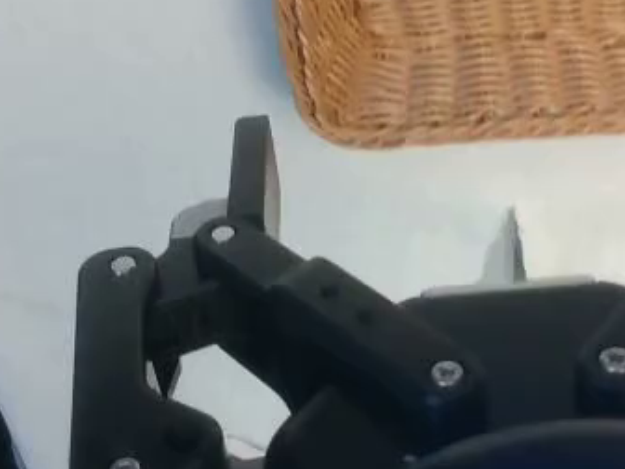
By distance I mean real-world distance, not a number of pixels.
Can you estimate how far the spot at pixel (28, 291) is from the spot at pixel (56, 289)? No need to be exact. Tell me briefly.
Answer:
approx 19 mm
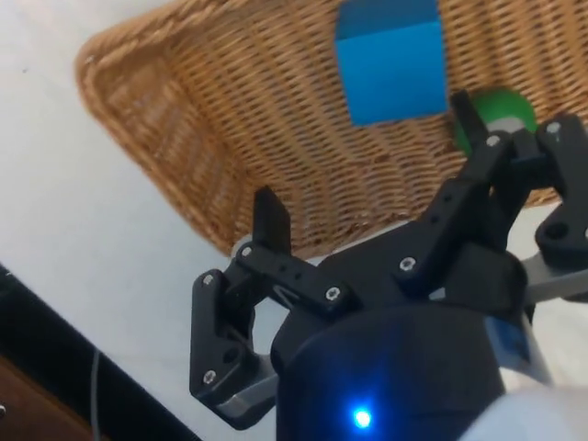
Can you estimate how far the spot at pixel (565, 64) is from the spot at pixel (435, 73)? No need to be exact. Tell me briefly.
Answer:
approx 100 mm
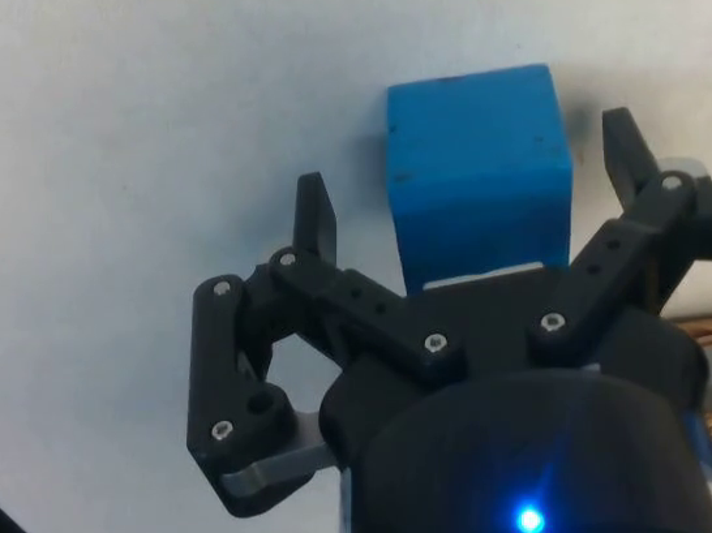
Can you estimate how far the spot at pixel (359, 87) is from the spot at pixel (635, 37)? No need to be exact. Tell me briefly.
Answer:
approx 84 mm
